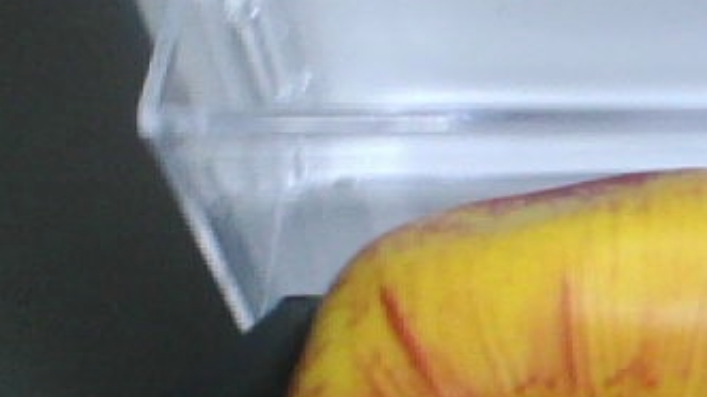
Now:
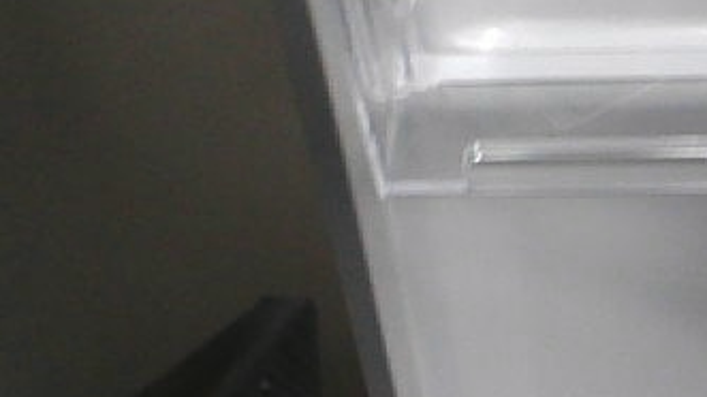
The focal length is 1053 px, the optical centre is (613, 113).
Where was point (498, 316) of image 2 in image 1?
hidden
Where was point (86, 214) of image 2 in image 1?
[63, 109]
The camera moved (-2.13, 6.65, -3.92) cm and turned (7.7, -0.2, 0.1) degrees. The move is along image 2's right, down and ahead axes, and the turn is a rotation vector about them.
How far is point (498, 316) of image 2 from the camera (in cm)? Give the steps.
Same point in image 1: hidden, so can't triangulate
Estimated depth: about 44.4 cm
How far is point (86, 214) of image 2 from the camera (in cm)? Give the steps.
Same point in image 1: (63, 109)
Lens distortion: small
Corrected for the turn = (63, 109) rotated by (-7.7, 0.2, -0.1) degrees = (63, 252)
Parallax in y = 252 - 214 = 38 px
Pixels from centre = 252 - 113 = 139 px
Depth = (focal length * move down - pixels from centre * move ahead) / parallax = (1053 * 6.65 - 139 * (-3.92)) / 38 = (7002.45 - (-544.88)) / 38 = 7547.33 / 38 = 198.6 cm
